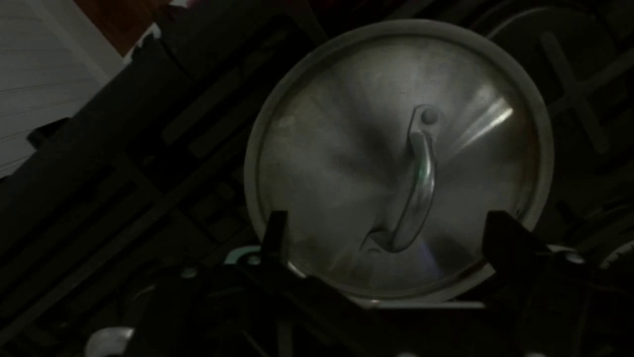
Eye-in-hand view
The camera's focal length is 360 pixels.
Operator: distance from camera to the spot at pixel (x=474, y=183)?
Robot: 23.1 centimetres
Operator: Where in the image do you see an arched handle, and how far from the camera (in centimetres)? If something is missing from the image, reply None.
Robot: (x=421, y=193), 19.0 centimetres
